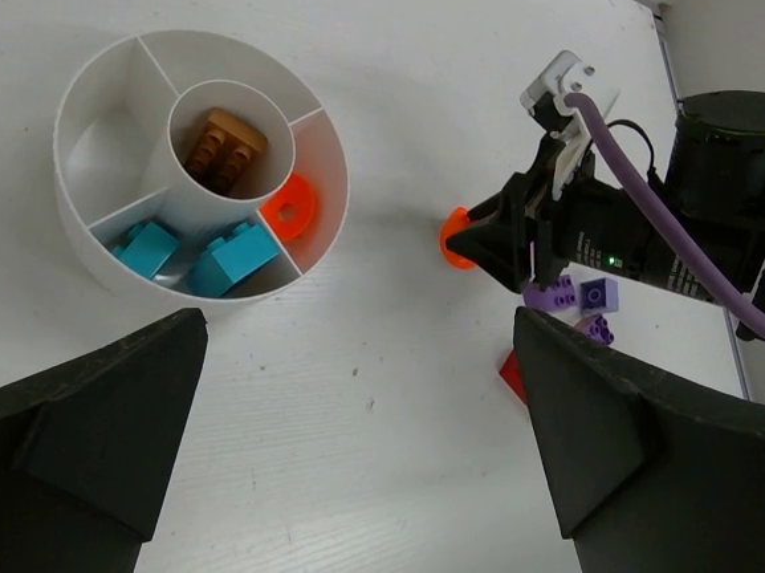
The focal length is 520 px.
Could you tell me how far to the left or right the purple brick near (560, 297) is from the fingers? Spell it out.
right by one hundred seventy-nine millimetres
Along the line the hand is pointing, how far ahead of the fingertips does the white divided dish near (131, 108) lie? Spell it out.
one hundred seventy-nine millimetres
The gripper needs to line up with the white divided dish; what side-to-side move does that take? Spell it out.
left by one hundred thirty-seven millimetres
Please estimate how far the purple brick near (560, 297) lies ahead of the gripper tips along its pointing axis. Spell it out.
one hundred ninety-eight millimetres
